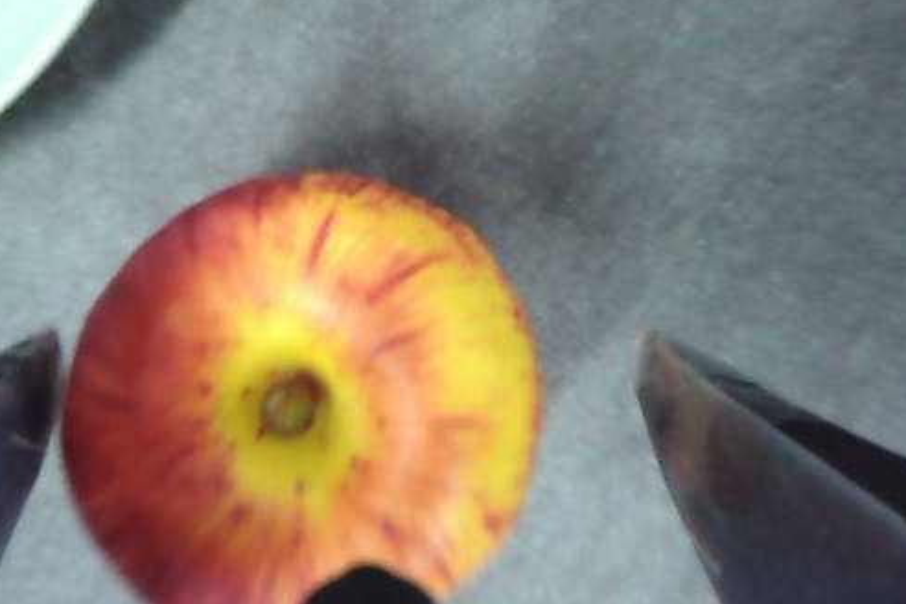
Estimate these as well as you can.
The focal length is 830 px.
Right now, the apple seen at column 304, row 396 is 2 cm from the gripper tips.
